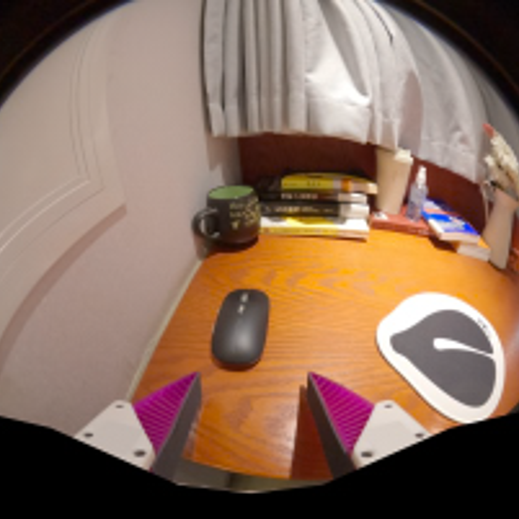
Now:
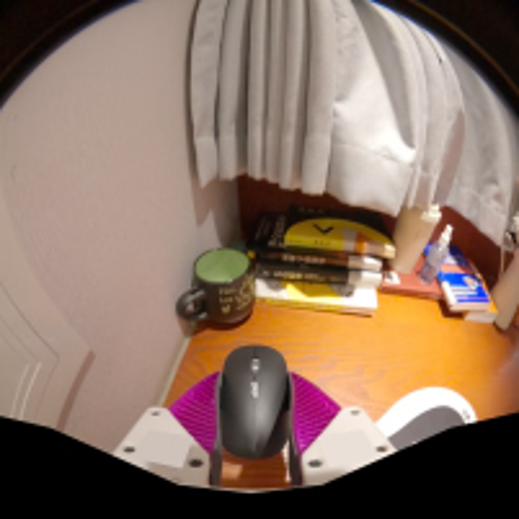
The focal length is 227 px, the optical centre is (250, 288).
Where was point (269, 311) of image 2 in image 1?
[273, 238]
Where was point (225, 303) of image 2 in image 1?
[235, 218]
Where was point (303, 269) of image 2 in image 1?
[299, 204]
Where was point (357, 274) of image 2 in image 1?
[347, 207]
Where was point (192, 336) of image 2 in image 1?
[204, 259]
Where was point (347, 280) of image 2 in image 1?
[339, 212]
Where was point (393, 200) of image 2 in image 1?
[359, 130]
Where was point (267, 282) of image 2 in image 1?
[269, 218]
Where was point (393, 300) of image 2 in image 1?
[385, 234]
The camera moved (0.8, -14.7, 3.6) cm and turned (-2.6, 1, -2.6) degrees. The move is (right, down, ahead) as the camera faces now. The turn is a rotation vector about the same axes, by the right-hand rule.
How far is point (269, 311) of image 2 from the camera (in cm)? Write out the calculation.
Same point in image 1: (273, 238)
Lens distortion: small
With the camera's turn undone = (273, 238) rotated by (2.6, -1, 2.6) degrees = (272, 228)
Shift in y = 228 - 311 = -83 px
Pixels from centre = 228 - 288 = -60 px
Depth = (focal length * move down - pixels from centre * move ahead) / shift = (227 * (-14.7) - (-60) * 3.6) / (-83) = (-3336.9 - (-216)) / (-83) = -3120.9 / (-83) = 37.6 cm
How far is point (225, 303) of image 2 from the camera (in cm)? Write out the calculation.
Same point in image 1: (235, 218)
Lens distortion: small
With the camera's turn undone = (235, 218) rotated by (2.6, -1, 2.6) degrees = (234, 206)
Shift in y = 206 - 303 = -97 px
Pixels from centre = 206 - 288 = -82 px
Depth = (focal length * move down - pixels from centre * move ahead) / shift = (227 * (-14.7) - (-82) * 3.6) / (-97) = (-3336.9 - (-295.2)) / (-97) = -3041.7 / (-97) = 31.4 cm
